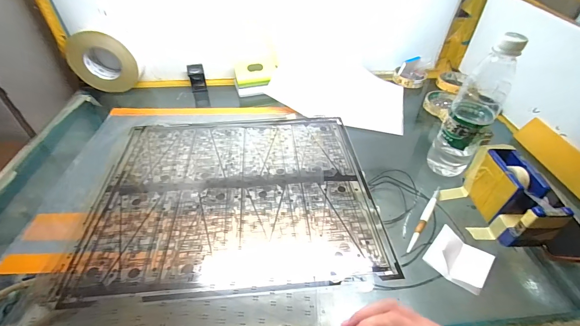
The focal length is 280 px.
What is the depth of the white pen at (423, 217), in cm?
41.6
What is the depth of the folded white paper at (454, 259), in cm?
35.7
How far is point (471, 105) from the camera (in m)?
0.402
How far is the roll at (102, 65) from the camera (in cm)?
66.3
